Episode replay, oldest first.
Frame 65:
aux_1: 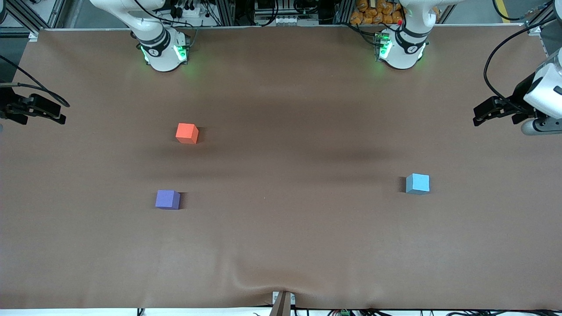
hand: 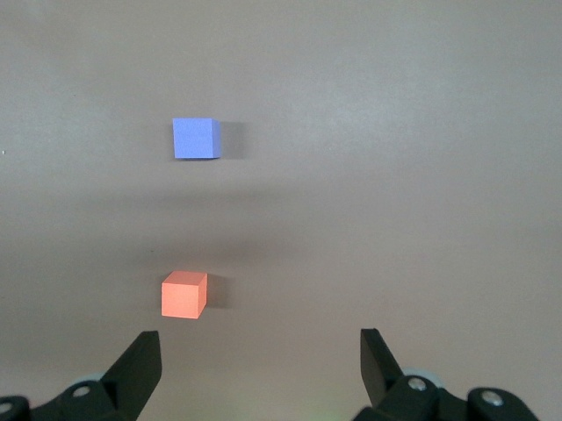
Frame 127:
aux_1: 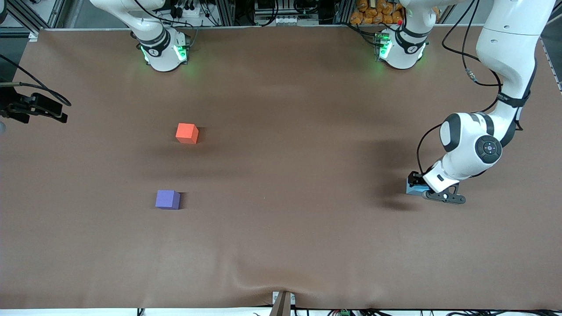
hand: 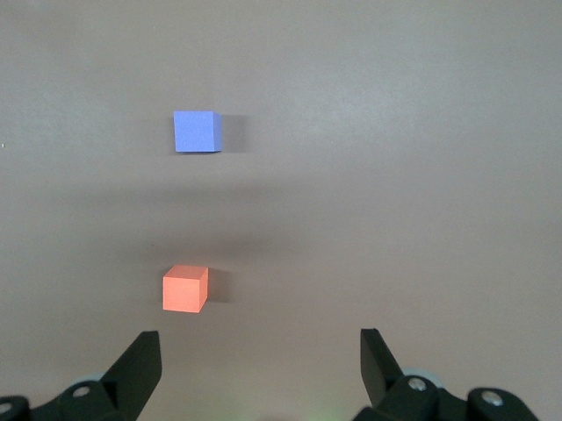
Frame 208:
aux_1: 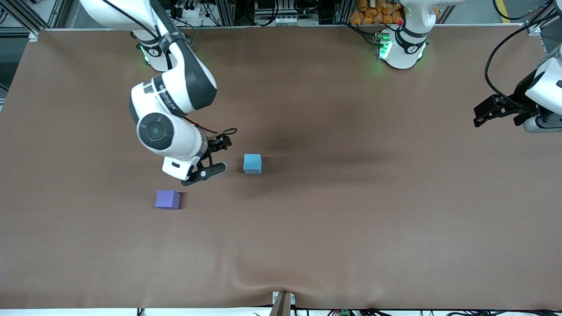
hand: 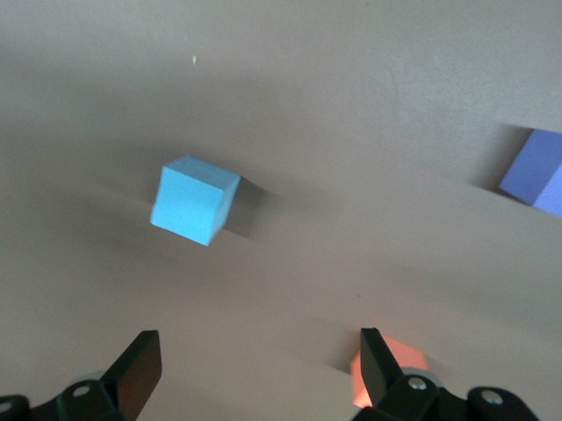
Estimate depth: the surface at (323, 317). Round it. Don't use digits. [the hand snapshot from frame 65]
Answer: sixty-three centimetres
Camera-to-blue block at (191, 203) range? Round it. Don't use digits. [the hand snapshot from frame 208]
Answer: thirty-one centimetres
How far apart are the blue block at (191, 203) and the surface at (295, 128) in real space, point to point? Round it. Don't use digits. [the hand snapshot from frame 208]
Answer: twelve centimetres
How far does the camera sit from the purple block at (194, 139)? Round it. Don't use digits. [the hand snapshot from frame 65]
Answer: fifty-one centimetres
